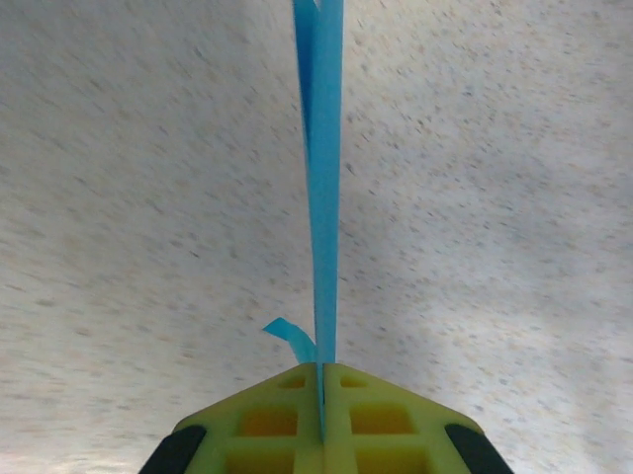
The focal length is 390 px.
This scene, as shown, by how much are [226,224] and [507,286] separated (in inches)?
7.21

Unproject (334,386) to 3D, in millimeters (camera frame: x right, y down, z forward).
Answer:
(3, 29, 78)

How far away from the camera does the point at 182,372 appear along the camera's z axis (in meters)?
0.206

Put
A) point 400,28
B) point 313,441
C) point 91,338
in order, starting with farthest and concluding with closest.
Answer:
point 400,28 → point 91,338 → point 313,441

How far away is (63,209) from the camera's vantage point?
7.96 inches

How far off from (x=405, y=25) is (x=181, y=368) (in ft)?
0.838

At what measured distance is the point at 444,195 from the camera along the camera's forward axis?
25.0 centimetres

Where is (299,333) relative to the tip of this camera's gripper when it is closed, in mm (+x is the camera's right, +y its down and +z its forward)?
(-12, 18, 128)

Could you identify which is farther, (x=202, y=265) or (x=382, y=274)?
(x=382, y=274)

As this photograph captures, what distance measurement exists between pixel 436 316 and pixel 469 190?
0.086m

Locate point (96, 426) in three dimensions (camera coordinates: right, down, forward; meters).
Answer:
(-0.113, 0.094, 0.195)

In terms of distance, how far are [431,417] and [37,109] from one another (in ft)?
0.791

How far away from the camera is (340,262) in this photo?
23.0 centimetres

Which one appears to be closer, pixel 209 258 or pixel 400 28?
pixel 209 258

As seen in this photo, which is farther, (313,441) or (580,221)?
(580,221)

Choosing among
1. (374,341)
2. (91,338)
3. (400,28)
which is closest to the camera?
(91,338)

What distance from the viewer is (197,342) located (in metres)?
0.209

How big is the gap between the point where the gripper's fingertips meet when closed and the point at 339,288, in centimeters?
13.6

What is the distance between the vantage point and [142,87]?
8.56 inches

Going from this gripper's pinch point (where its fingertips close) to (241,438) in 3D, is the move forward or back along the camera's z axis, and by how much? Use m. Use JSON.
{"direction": "back", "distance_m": 0.032}

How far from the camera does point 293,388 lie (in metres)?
0.078

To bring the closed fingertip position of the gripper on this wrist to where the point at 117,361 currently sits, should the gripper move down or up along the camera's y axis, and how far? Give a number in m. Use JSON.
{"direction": "down", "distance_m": 0.028}

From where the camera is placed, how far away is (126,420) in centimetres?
19.8

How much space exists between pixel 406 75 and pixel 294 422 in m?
0.239

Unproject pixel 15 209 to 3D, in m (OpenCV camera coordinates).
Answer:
(-0.156, -0.016, 0.197)

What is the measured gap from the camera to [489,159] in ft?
0.851

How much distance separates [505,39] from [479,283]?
0.578ft
